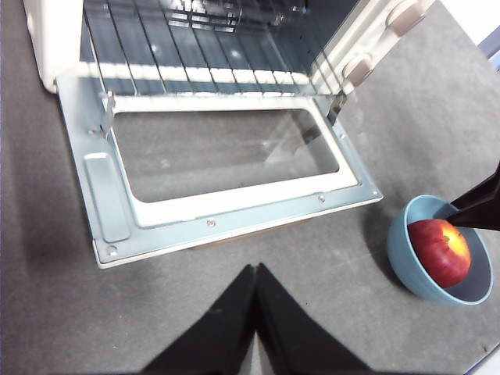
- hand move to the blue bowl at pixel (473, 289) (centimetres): 22.5 right, 15.8 down, 20.6 forward
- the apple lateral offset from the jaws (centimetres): 18.5 right
